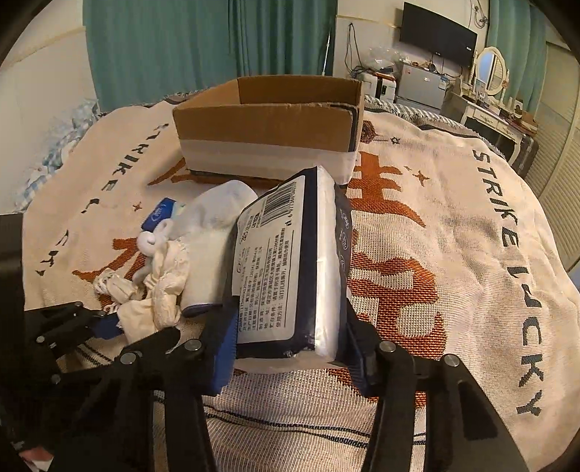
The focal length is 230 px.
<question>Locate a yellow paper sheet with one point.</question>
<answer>no yellow paper sheet visible</answer>
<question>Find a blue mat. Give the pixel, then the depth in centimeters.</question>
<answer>not in view</answer>
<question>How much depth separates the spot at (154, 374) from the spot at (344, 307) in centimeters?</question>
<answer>3.9 cm</answer>
